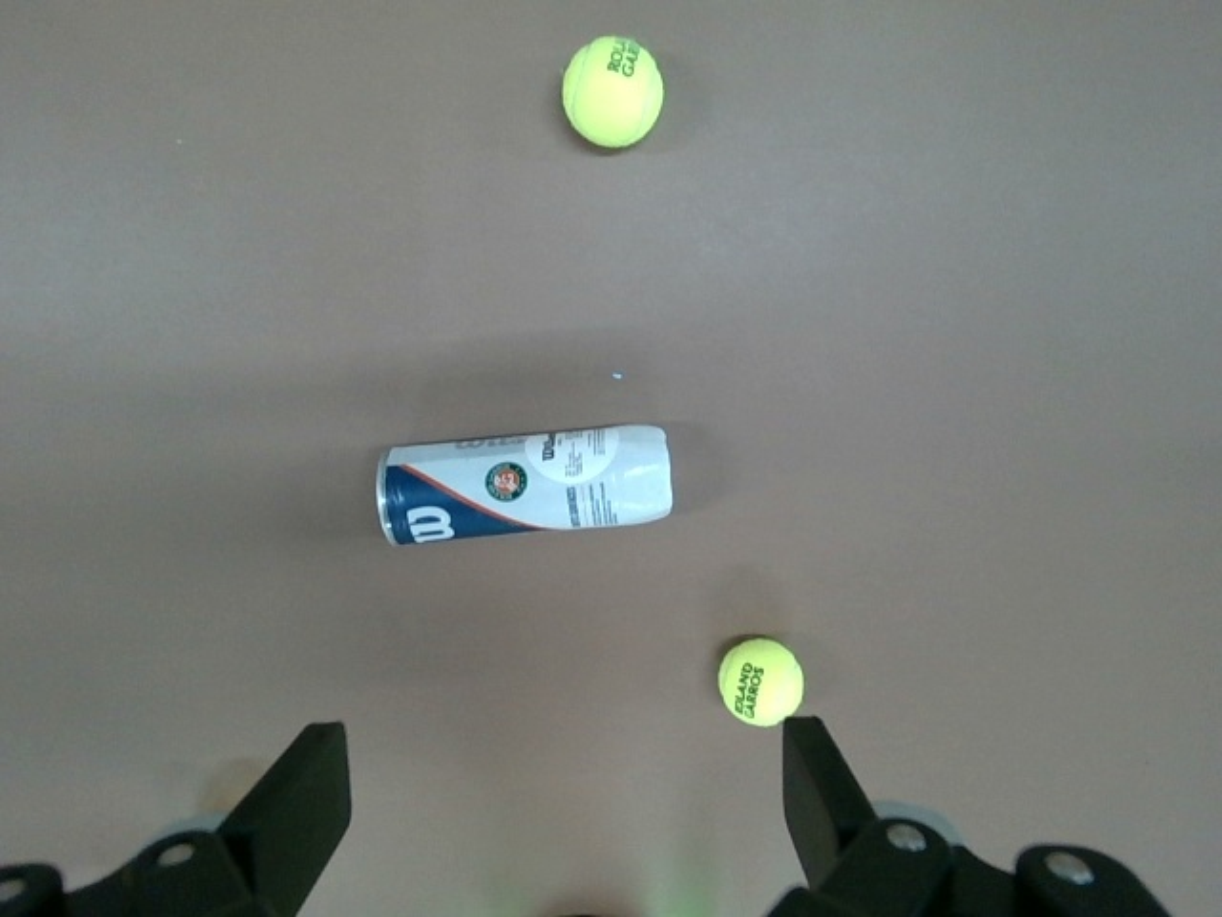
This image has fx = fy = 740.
4.9 centimetres of clearance, enough for the can at (604, 476)?
nope
Estimate, in the real 3D scene, the distance from the tennis ball at (613, 94) to the can at (604, 476). (in cm)
~25.5 centimetres
need width of the tennis ball at (613, 94)
(in cm)
~6.7 centimetres
Along its longest axis, how long is the can at (604, 476) in cm?
~21.0 centimetres
